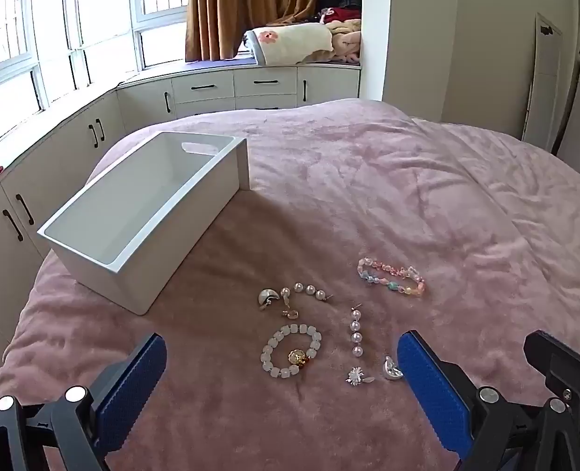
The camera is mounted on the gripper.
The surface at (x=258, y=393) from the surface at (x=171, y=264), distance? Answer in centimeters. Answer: ~19.4 centimeters
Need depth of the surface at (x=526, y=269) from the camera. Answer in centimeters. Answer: ~31.4 centimeters
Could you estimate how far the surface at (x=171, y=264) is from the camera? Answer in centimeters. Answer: ~34.5 centimeters
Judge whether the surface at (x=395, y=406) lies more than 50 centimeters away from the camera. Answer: No
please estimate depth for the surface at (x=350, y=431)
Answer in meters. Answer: ~0.225 meters
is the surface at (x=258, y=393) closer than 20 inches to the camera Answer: Yes
